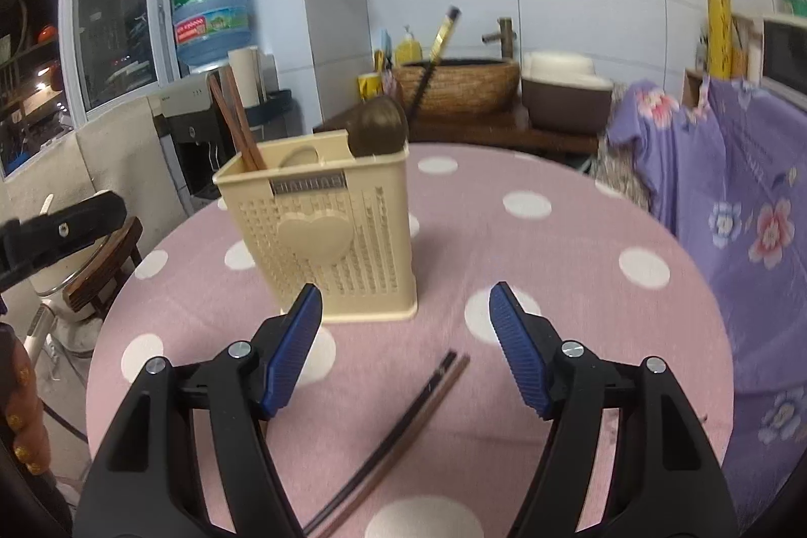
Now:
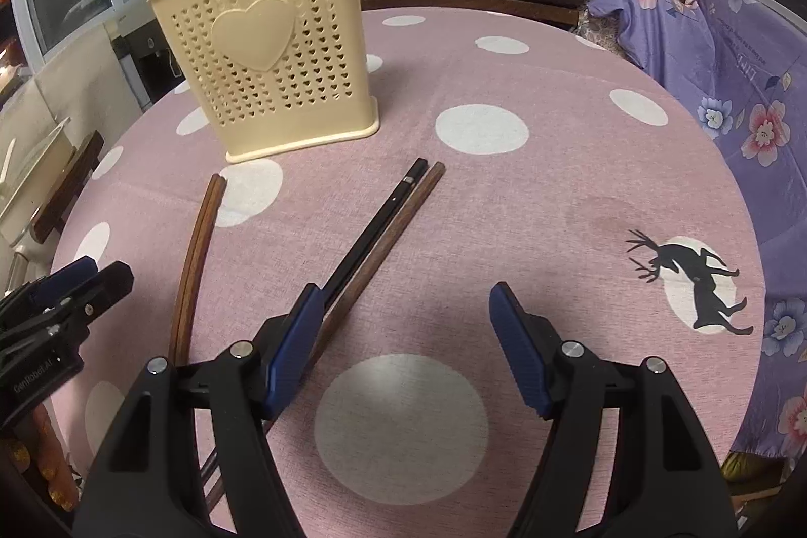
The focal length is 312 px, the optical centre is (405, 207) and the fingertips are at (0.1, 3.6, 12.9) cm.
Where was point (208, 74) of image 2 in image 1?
[272, 256]
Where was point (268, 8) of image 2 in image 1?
[331, 223]
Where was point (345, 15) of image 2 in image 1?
[397, 231]
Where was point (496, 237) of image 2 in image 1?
[505, 419]
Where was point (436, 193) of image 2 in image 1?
[461, 380]
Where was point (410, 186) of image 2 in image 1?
[441, 376]
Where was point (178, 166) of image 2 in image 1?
[231, 305]
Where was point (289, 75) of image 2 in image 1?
[345, 269]
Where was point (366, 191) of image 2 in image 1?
[406, 374]
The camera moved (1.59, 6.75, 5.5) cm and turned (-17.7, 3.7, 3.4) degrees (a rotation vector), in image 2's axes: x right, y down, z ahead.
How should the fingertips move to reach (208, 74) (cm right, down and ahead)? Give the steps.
Match in image 1: (272, 256)
Lens distortion: too large to triangulate
Estimated depth ≈ 16.9 cm
Right of the camera ≈ -13.5 cm
Down from the camera ≈ -9.2 cm
Offset = (right, down, depth) - fingertips = (-13.5, -9.2, 16.9) - (0.1, 3.6, 12.9) = (-13.6, -12.8, 4.0) cm
If I closed now, would that point be between the fingertips? no
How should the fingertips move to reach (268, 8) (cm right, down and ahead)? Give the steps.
Match in image 1: (331, 223)
Lens distortion: too large to triangulate
Estimated depth ≈ 14.4 cm
Right of the camera ≈ -8.1 cm
Down from the camera ≈ -11.8 cm
Offset = (right, down, depth) - fingertips = (-8.1, -11.8, 14.4) - (0.1, 3.6, 12.9) = (-8.2, -15.4, 1.5) cm
If I closed now, would that point be between the fingertips? no
